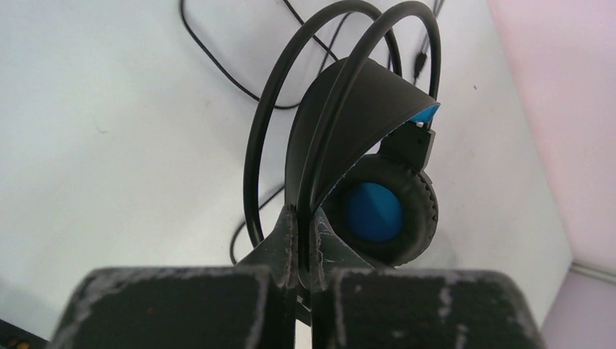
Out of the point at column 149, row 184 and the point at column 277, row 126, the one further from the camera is the point at column 277, row 126.
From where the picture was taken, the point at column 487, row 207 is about 58.6 cm away.
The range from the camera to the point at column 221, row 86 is 30.4 cm.
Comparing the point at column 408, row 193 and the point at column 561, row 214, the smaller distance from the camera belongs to the point at column 408, row 193.
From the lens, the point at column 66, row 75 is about 24.2 cm away.
